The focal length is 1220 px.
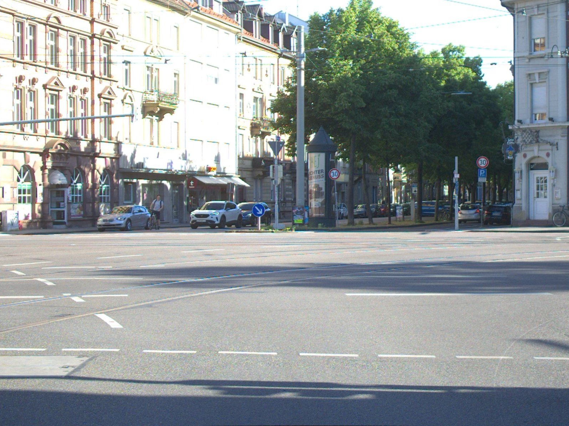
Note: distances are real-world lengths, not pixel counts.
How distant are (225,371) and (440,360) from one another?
2067 mm

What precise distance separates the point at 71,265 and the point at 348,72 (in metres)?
43.8

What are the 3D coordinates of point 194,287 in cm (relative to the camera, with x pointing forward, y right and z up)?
(1810, -133, -110)

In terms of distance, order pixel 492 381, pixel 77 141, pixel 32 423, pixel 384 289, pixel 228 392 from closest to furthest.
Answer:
1. pixel 32 423
2. pixel 228 392
3. pixel 492 381
4. pixel 384 289
5. pixel 77 141

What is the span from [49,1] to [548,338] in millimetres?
58145

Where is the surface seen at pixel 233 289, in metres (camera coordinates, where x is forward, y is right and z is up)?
(17.57, -0.74, -1.10)

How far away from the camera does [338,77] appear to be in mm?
67301

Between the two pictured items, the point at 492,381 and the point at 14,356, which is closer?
the point at 492,381

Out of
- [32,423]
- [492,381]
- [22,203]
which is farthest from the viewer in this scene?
[22,203]

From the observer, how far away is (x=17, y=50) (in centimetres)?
6365

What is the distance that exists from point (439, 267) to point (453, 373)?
41.4 feet

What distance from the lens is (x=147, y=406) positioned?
839cm

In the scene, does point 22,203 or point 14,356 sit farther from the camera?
point 22,203

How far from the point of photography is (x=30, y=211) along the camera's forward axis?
64.0m

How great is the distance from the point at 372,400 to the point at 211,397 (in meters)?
1.14

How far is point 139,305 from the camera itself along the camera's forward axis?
1526cm

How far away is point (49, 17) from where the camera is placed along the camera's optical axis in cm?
6696

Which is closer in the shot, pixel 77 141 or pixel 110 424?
pixel 110 424

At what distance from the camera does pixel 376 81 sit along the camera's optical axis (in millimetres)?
68801

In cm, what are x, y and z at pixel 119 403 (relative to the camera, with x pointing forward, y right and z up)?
(846, -114, -131)

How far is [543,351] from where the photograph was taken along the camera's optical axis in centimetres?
1155

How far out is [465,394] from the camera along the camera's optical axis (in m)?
8.95

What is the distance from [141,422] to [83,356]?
9.32 feet
